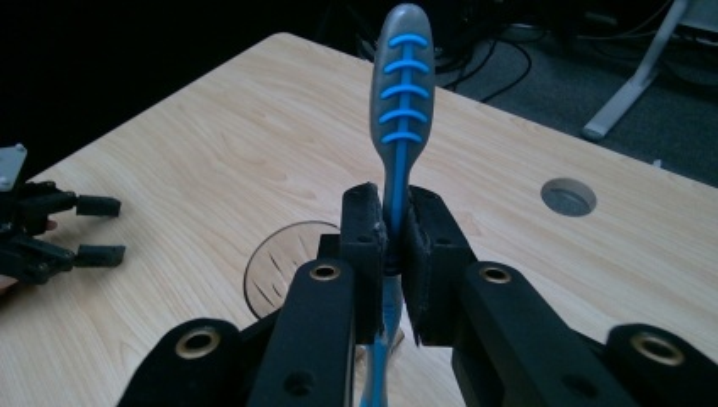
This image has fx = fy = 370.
Quick one: the point at <612, 241> nearer the lens than the point at <659, 141>? Yes or no?

yes

Quick one: the point at <405, 19> nearer the lens than the point at <574, 51>? Yes or no?

yes

Quick one: the point at <439, 253> nearer the lens than the point at <588, 100>? Yes or no?

yes

The point at <380, 285> — depth? Tell me briefly.

It's about 8.0 cm away.

how far apart the point at <659, 141> and the point at <612, 241>
Tell me briefly.

Roughly 122.3 cm in a straight line.

how far is it the point at <588, 100> to the point at <574, 51>
Tell me briefly.

Close to 35.7 cm.

